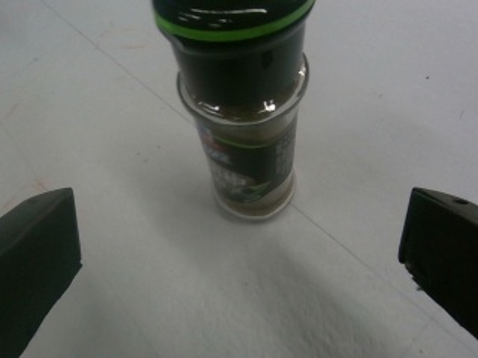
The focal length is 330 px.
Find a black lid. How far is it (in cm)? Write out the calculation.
Pixel: (203, 20)
Opposite edges: (157, 20), (295, 20)
Span in pixels = 295 − 157 = 138 px
Actual span ≈ 3.2 cm
Depth = focal length × actual span ÷ span in pixels = 330 × 3.2 ÷ 138 = 7.7 cm
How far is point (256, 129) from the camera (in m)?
0.100
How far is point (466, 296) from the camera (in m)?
0.071
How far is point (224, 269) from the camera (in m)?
0.152
